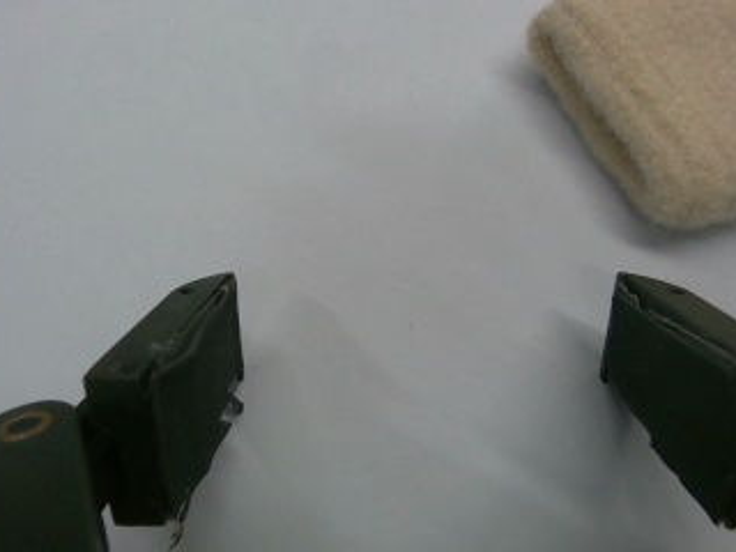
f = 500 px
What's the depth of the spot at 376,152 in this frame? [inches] 5.2 inches.
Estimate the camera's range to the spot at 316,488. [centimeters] 9.4 centimeters.
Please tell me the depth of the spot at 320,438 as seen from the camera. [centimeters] 9.8 centimeters.
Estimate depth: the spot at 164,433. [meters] 0.063 meters.
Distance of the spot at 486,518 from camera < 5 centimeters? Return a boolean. False
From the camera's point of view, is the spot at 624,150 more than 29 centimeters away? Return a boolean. False
